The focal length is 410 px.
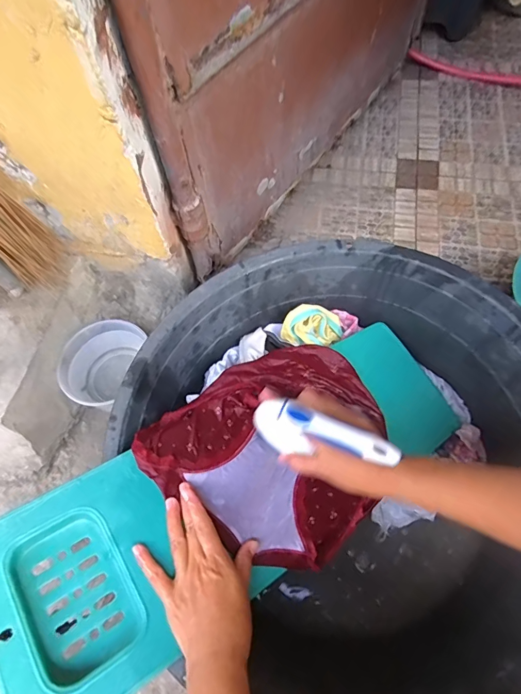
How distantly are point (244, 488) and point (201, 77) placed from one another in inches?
19.78

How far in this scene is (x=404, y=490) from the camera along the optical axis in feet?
1.27

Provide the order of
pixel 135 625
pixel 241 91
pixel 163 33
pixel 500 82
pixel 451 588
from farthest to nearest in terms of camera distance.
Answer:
pixel 500 82 → pixel 241 91 → pixel 451 588 → pixel 163 33 → pixel 135 625

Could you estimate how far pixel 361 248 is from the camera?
591mm

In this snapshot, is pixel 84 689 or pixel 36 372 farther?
pixel 36 372

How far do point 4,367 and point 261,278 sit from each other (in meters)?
0.40

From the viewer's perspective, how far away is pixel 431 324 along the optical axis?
626 mm

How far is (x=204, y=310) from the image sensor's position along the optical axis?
582 mm

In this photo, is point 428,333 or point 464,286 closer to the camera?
point 464,286

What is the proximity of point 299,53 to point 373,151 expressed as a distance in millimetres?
404

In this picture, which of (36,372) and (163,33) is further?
(36,372)

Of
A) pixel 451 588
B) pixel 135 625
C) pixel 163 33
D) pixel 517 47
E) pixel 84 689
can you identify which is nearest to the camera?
pixel 84 689

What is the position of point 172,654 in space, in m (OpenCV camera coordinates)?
(-0.080, 0.277, 0.373)

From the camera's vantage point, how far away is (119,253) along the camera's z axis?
2.235 ft

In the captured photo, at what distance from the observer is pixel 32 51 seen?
16.05 inches

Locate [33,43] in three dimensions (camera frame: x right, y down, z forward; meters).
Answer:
(-0.220, -0.294, 0.401)

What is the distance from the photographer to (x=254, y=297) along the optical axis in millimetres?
624

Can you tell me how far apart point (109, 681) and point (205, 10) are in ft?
2.27

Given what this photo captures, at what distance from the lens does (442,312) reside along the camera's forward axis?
23.69 inches

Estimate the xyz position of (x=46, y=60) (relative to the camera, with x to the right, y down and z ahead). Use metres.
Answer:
(-0.214, -0.287, 0.414)

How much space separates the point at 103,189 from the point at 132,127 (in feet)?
0.32

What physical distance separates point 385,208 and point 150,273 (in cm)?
53.3

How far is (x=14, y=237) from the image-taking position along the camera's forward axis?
1.917 ft
